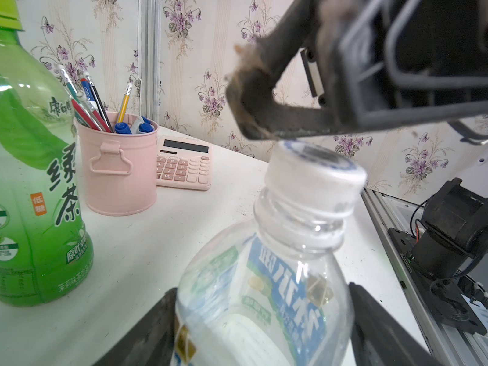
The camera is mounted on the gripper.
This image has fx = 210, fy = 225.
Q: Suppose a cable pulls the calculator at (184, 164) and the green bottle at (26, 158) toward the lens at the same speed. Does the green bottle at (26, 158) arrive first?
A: yes
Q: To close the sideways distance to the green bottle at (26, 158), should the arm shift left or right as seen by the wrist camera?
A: left
